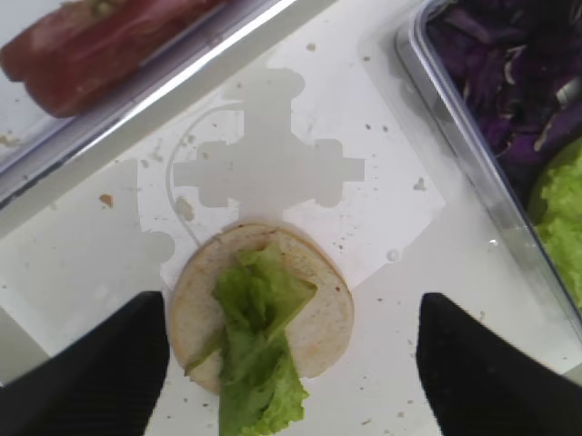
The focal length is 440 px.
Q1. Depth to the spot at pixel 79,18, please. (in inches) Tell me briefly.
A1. The range from the camera to the spot at pixel 79,18 is 5.9in.

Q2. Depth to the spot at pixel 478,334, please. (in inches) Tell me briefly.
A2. The range from the camera to the spot at pixel 478,334 is 3.7in.

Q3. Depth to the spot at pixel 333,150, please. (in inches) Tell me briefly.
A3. The range from the camera to the spot at pixel 333,150 is 8.3in.

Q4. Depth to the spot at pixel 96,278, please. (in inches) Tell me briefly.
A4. The range from the camera to the spot at pixel 96,278 is 8.7in.

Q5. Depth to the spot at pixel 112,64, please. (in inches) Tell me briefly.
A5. The range from the camera to the spot at pixel 112,64 is 6.3in.

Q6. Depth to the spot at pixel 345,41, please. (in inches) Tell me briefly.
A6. The range from the camera to the spot at pixel 345,41 is 7.9in.

